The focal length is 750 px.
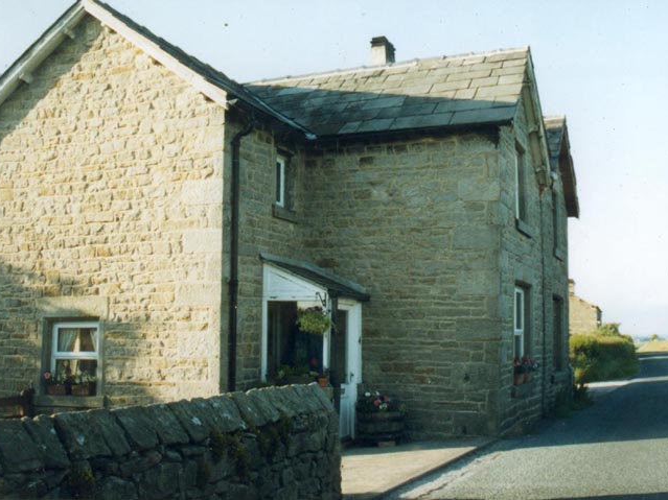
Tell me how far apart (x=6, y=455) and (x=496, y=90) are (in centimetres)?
1126

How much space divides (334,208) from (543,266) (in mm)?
5960

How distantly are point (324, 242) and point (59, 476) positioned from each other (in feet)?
31.7

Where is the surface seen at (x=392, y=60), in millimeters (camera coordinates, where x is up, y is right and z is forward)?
(4416, 1359, 17460)

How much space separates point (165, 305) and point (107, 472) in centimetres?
695

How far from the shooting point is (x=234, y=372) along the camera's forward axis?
1107 centimetres

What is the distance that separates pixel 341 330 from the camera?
509 inches

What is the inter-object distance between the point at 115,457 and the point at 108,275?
760 centimetres

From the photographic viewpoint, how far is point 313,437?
7284 millimetres

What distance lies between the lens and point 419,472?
9.25 meters

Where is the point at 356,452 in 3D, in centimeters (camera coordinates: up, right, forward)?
(-307, 35, 1138)

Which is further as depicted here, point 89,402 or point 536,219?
point 536,219

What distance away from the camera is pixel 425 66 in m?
15.4

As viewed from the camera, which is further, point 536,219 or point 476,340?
point 536,219

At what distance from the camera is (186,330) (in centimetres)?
1129

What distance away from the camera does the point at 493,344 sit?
40.7 ft

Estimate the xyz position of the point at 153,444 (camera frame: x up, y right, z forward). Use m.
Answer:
(-1.31, -1.22, 5.06)

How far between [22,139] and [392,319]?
23.2 ft

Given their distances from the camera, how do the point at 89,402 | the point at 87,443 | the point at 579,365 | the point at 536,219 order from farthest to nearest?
the point at 579,365 → the point at 536,219 → the point at 89,402 → the point at 87,443

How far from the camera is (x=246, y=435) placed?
6184mm

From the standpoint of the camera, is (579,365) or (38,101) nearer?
(38,101)

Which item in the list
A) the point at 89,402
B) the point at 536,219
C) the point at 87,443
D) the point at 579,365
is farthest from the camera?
the point at 579,365

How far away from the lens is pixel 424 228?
13.1m
